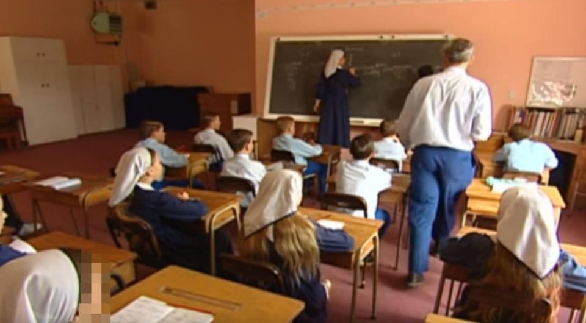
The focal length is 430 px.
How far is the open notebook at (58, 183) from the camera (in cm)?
327.0
